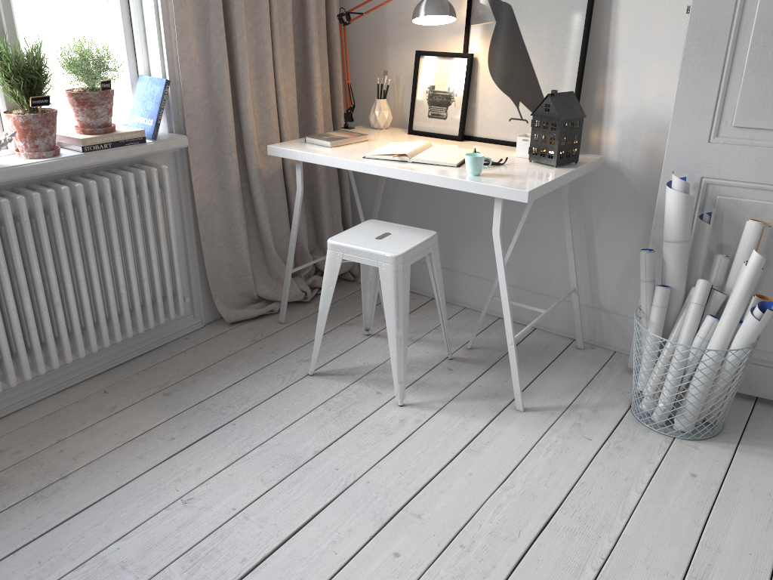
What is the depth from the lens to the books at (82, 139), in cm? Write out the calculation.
Edges: (56, 135), (145, 135)
Actual size across the line of sight ~ 30.6 cm
Size in pixels = 145 - 56 = 89 px
Focal length ~ 670 px
Depth = focal length * actual size / size in pixels = 670 * 30.6 / 89 = 230.4 cm
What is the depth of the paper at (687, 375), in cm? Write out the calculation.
Edges: (707, 315), (658, 422)
Actual size across the line of sight ~ 38.6 cm
Size in pixels = sqrt((707 - 658)**2 + (422 - 315)**2) = 118 px
Depth = focal length * actual size / size in pixels = 670 * 38.6 / 118 = 219.2 cm
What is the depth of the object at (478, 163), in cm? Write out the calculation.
Edges: (465, 162), (492, 162)
Actual size across the line of sight ~ 8.7 cm
Size in pixels = 492 - 465 = 27 px
Depth = focal length * actual size / size in pixels = 670 * 8.7 / 27 = 215.9 cm
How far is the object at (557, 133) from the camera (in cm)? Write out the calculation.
Edges: (554, 90), (554, 167)
Actual size across the line of sight ~ 26.4 cm
Size in pixels = 167 - 90 = 77 px
Depth = focal length * actual size / size in pixels = 670 * 26.4 / 77 = 229.7 cm
